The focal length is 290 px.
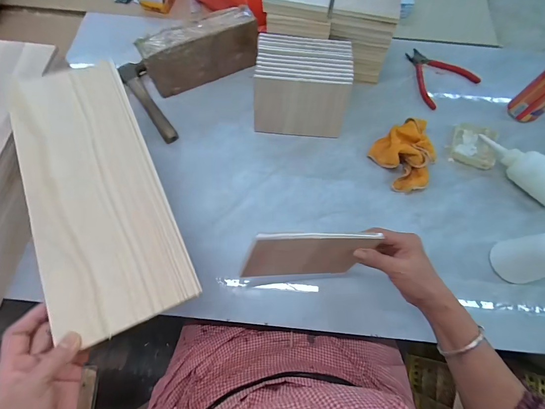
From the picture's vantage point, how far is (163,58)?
19.46 inches

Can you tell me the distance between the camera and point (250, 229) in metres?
0.474

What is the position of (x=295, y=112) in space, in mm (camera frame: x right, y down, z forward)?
(40, -158, 502)

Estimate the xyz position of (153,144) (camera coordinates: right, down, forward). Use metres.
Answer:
(-0.211, -0.106, 0.520)

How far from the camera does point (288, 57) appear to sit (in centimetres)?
48.4

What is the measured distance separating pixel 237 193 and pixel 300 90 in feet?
0.644

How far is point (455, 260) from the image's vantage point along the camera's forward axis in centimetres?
45.8

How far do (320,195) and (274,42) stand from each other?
0.267 meters

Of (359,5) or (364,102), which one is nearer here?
(359,5)

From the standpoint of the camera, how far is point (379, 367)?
1.495 feet

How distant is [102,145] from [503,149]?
24.83 inches

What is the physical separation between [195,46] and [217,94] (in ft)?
0.296

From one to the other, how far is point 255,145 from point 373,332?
0.359 meters

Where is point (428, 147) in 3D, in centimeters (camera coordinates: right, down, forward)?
(26.0, -9.6, 49.1)

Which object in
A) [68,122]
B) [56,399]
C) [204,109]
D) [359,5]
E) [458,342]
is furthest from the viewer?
[204,109]

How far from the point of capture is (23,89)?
0.441 meters

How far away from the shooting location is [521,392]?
306 millimetres

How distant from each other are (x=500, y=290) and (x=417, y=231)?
142mm

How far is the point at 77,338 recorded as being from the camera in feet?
1.006

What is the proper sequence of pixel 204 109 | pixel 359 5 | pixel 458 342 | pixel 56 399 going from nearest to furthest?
pixel 56 399 < pixel 458 342 < pixel 359 5 < pixel 204 109

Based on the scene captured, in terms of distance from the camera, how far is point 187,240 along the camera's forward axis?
0.451 meters

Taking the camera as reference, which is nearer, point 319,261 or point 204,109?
point 319,261

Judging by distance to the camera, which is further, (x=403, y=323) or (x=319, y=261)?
(x=403, y=323)
